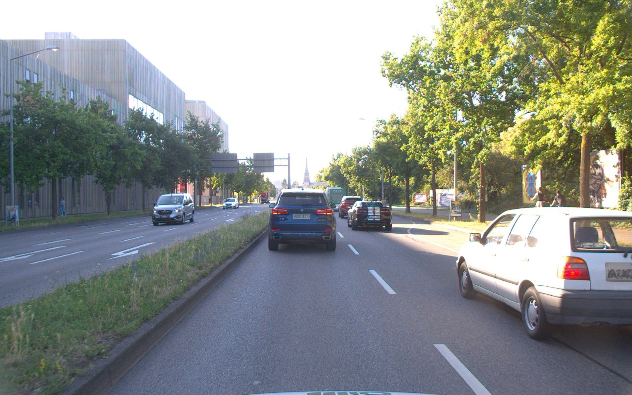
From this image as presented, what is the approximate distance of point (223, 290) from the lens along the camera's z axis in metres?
8.95

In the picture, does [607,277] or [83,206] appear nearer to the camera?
[607,277]

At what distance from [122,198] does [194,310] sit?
218 feet

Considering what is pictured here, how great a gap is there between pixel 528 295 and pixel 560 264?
0.79 metres

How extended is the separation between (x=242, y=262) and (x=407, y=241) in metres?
8.07

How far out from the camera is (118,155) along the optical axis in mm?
45318

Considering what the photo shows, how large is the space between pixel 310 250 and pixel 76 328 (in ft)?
35.9

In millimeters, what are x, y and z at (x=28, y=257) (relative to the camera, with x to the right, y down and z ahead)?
(-8134, 1661, 14755)

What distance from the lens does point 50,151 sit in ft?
110

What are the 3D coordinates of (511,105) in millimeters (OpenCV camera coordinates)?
(8759, -3876, 24436)

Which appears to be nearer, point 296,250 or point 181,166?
point 296,250

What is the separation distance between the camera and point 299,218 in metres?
14.3

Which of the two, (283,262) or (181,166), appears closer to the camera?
(283,262)

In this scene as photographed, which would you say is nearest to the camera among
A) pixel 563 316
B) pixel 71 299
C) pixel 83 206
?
pixel 563 316

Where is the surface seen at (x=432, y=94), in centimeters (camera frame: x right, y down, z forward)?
(583, -499, 2791)

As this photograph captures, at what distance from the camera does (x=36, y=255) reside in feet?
48.8

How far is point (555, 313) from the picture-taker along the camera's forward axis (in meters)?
5.51

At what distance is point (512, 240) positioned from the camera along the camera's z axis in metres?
7.23

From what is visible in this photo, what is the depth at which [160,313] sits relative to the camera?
20.1 feet

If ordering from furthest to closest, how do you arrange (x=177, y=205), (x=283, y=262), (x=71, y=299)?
(x=177, y=205), (x=283, y=262), (x=71, y=299)

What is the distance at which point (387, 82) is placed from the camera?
2764cm

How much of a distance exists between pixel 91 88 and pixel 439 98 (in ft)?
187

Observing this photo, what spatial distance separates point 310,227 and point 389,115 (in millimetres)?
34976
